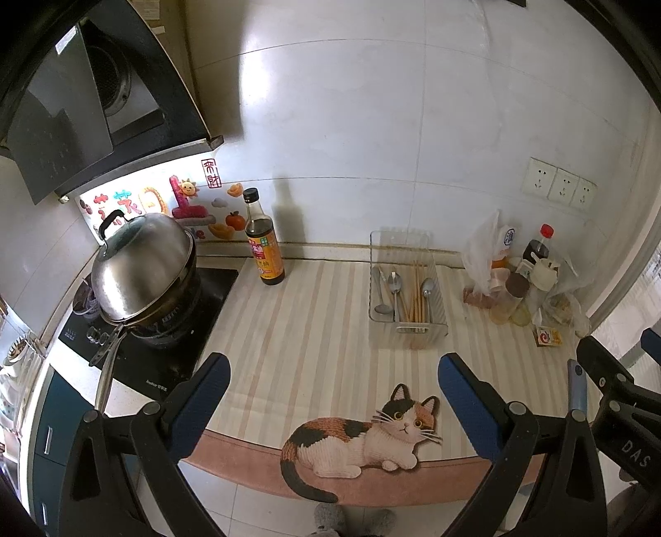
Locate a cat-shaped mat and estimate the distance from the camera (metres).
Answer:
(364,442), 0.358 metres

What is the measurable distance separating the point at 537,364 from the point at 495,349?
0.124 m

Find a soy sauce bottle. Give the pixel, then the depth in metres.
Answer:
[263, 248], 0.525 metres

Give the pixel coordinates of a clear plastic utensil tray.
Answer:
(407, 329)

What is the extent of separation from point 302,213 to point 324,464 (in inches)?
20.53

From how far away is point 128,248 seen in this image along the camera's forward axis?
36.9 centimetres

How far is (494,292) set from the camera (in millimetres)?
487

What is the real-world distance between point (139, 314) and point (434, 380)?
22.77 inches

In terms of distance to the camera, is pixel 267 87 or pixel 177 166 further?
pixel 177 166

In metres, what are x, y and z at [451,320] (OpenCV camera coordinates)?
(0.262, 0.090, 0.510)

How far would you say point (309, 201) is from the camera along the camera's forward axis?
0.554 m

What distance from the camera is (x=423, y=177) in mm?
468

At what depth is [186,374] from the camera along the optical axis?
0.445m

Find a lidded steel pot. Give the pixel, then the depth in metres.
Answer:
[143, 273], 0.387 metres

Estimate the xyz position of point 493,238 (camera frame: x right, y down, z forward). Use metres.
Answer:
(0.349, -0.088, 0.466)

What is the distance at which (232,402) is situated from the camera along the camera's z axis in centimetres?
41.1

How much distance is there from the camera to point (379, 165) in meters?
0.466

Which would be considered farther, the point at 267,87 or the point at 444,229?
the point at 444,229

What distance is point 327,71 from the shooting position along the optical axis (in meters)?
0.335

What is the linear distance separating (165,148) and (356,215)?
1.471ft

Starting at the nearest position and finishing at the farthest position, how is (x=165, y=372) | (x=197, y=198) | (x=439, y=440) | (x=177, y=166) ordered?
(x=439, y=440) < (x=165, y=372) < (x=177, y=166) < (x=197, y=198)
